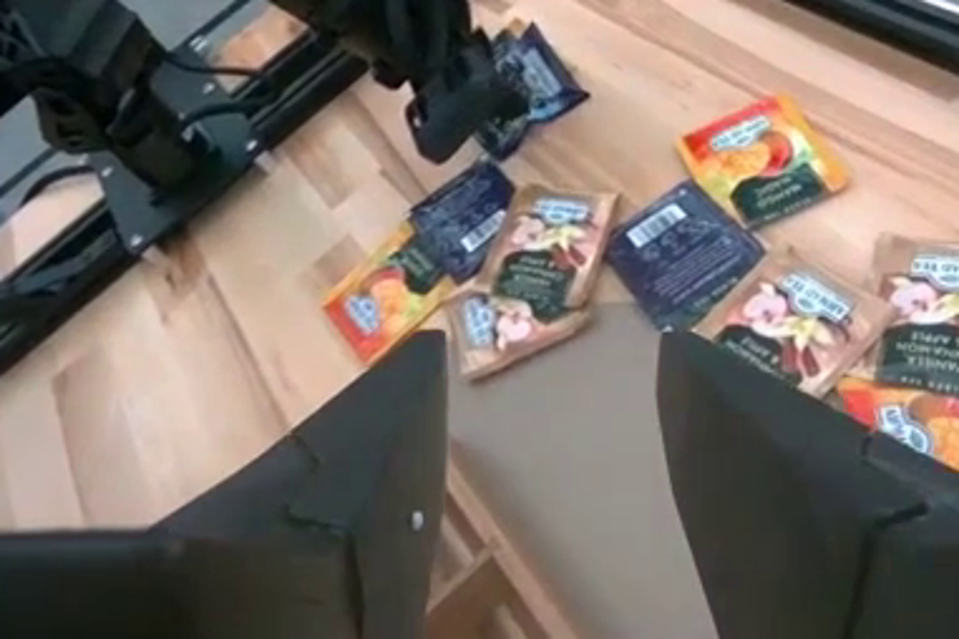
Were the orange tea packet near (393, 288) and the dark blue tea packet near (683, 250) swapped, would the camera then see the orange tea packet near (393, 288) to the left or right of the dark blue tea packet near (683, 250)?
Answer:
right
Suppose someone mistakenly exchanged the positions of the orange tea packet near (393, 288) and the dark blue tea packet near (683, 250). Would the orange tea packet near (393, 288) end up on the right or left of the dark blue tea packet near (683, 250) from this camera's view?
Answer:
right
